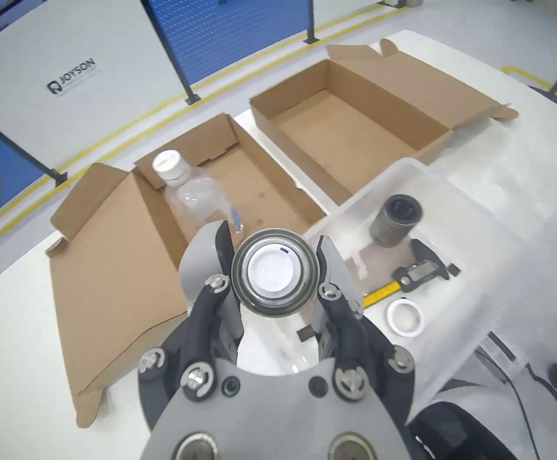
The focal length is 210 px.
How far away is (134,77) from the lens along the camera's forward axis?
5.498 feet

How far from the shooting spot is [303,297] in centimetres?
10.6

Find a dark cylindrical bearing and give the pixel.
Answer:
(394, 219)

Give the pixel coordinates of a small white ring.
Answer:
(406, 316)

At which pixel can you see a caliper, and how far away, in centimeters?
(420, 272), 28.8 centimeters

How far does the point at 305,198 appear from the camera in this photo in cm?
32.0

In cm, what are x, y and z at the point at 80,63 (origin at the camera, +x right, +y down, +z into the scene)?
(-147.2, -132.9, 141.0)

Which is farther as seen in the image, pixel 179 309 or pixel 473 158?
pixel 473 158

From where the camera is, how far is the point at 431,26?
6.433 ft

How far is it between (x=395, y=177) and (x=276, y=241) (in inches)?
10.11

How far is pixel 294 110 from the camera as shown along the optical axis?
48.6cm

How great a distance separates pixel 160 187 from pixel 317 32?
9.462ft

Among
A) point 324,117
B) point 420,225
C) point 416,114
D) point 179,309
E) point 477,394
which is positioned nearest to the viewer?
point 179,309

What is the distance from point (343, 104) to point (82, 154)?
2489mm

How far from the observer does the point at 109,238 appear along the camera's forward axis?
1.188 feet

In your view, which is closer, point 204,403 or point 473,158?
point 204,403

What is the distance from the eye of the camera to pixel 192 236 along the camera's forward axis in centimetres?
38.6

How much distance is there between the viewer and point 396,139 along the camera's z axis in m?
0.408

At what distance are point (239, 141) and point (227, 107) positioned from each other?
1.819 metres

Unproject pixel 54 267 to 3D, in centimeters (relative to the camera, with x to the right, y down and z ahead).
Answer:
(-45.3, 5.8, 39.9)
